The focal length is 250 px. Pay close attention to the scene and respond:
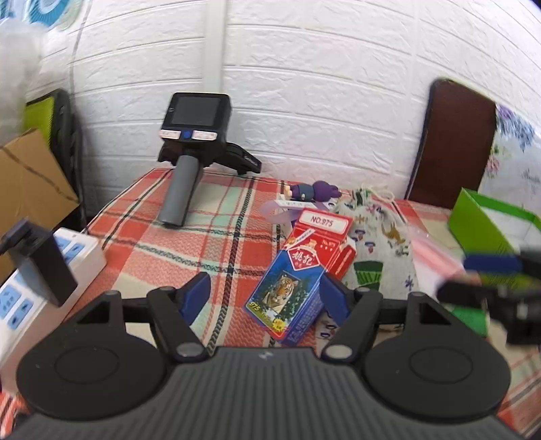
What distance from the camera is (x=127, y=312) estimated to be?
0.084m

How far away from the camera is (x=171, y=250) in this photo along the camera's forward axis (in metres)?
0.255

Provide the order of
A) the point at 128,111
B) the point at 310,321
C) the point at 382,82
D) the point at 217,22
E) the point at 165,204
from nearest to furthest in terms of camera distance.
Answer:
1. the point at 310,321
2. the point at 165,204
3. the point at 217,22
4. the point at 382,82
5. the point at 128,111

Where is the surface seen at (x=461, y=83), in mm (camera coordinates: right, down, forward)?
(362, -247, 306)

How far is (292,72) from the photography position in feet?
1.174

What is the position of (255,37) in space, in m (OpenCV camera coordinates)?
(-0.013, -0.291, 0.330)

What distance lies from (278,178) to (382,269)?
0.312 metres

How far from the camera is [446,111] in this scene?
1.100 feet

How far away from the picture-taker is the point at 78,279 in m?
0.180

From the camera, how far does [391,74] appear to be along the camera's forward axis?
1.099 feet

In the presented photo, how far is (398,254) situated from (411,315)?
121 mm

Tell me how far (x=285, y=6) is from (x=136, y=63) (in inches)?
11.12

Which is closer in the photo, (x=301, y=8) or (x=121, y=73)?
(x=301, y=8)

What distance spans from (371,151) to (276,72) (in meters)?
0.213

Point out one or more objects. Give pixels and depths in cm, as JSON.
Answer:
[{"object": "red card box", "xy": [321, 237], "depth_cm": 19.0}, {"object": "red plaid cloth", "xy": [210, 244], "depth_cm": 26.8}, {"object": "blue tiger-printed card box", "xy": [287, 301], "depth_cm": 17.6}]

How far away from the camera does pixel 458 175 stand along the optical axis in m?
0.384

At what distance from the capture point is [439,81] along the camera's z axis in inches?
12.37

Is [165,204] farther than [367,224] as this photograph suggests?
Yes
